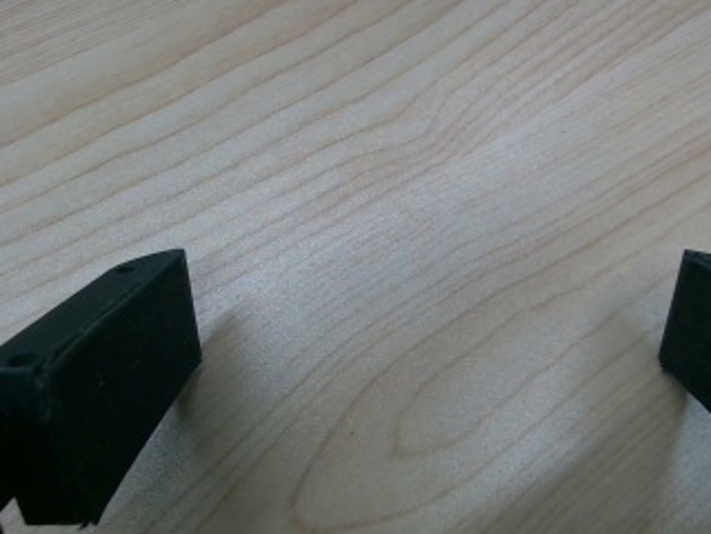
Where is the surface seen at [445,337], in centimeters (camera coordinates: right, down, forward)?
(1.8, 1.4, 9.5)

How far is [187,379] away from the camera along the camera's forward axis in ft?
0.290

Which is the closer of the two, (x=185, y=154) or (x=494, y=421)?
(x=494, y=421)

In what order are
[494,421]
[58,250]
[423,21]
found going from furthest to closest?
[423,21] → [58,250] → [494,421]

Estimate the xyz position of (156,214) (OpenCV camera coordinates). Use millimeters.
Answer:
(-45, -12, 111)

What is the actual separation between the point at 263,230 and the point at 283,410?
3.9cm

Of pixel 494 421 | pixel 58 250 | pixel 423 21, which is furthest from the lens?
pixel 423 21

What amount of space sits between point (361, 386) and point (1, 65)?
0.128 m

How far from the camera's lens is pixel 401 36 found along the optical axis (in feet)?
0.426

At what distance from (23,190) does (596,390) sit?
133 millimetres

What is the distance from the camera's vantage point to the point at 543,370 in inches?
3.60

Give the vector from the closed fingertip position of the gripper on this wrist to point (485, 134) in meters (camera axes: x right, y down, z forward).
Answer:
(0.014, -0.039, 0.003)

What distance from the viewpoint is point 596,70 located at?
0.122 m

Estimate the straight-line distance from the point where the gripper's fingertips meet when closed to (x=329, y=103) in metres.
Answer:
0.054

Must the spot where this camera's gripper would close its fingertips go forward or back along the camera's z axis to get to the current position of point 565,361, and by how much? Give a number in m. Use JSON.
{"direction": "back", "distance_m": 0.020}

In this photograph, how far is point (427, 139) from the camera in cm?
11.5

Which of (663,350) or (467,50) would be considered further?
(467,50)

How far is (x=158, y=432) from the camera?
9.2 cm

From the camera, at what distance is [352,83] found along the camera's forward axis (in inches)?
4.88

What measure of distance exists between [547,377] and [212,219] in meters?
0.079

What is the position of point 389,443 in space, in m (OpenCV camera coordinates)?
(0.006, 0.032, 0.088)

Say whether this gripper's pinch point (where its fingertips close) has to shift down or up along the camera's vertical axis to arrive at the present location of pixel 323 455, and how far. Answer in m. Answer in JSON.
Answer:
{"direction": "down", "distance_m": 0.028}

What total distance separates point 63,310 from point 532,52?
0.400 feet

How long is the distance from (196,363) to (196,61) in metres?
0.083

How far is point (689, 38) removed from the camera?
0.407ft

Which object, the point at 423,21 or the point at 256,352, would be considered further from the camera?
the point at 423,21

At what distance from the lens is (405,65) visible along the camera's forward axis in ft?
0.412
